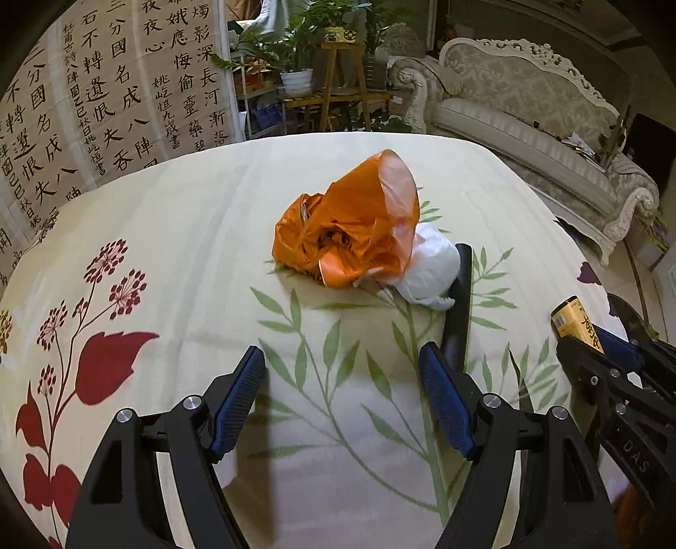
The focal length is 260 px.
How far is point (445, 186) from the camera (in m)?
0.219
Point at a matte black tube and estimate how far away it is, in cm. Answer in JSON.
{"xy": [459, 304], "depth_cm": 12.8}
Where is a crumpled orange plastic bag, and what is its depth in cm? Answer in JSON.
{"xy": [347, 224], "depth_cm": 11.3}
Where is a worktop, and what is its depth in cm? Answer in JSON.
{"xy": [190, 220], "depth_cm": 18.7}
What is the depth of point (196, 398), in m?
0.070
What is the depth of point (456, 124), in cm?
118.8
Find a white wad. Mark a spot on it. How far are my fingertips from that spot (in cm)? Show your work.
Where the fingertips would meet: pixel (341, 351), depth ≈ 13.1 cm
White wad: pixel (431, 264), depth ≈ 11.6 cm
Ahead = object depth - fingertip depth = 11.6 - 13.1 = -1.5 cm
Right of the fingertips ≈ 4.2 cm
Down from the fingertips ≈ -4.4 cm
Straight-line distance = sqrt(ahead^2 + right^2 + down^2) = sqrt((-1.5)^2 + 4.2^2 + (-4.4)^2) = 6.3 cm
